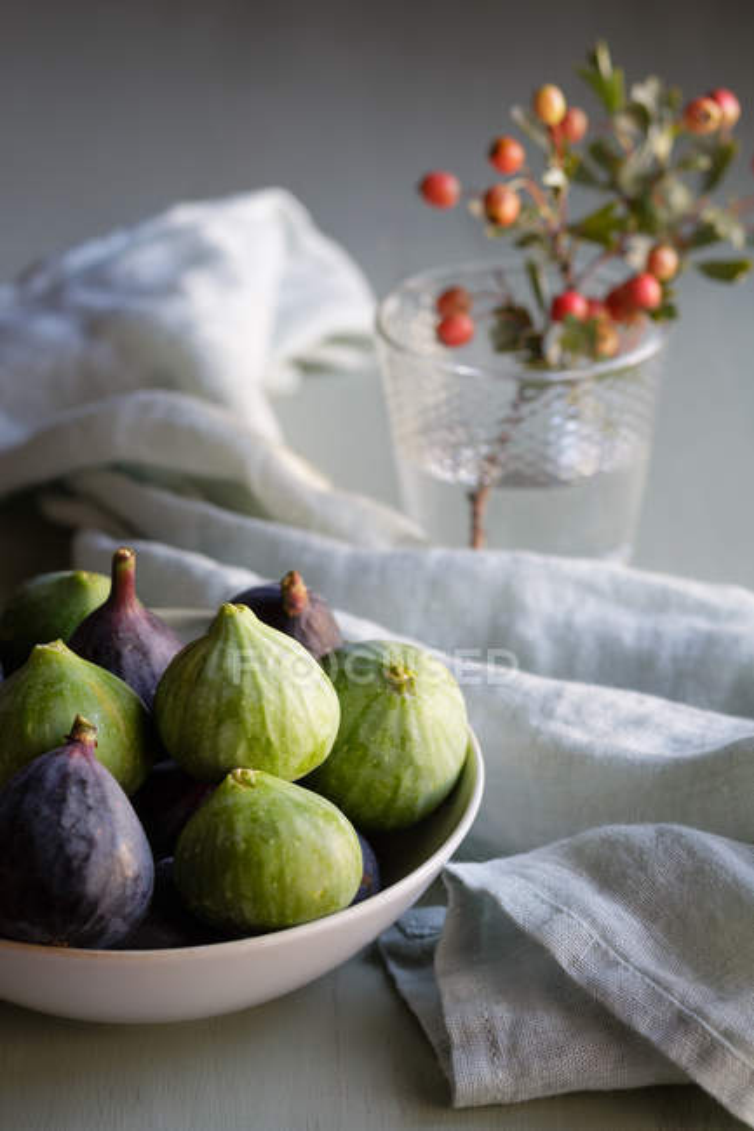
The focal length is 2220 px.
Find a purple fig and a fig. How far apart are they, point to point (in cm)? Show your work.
Purple fig: pixel (127, 634), depth ≈ 63.7 cm
Fig: pixel (265, 855), depth ≈ 57.3 cm
Offset in the image plane ≈ 7.0 cm
Depth offset = 63.7 − 57.3 = 6.4 cm
Straight-line distance = √(offset in the image plane² + depth offset²) = √(7.0² + 6.4²) = 9.5 cm
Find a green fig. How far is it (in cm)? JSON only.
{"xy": [392, 735], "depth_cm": 61.9}
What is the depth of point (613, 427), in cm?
85.7
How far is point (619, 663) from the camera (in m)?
0.765
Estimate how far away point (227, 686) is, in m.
0.598
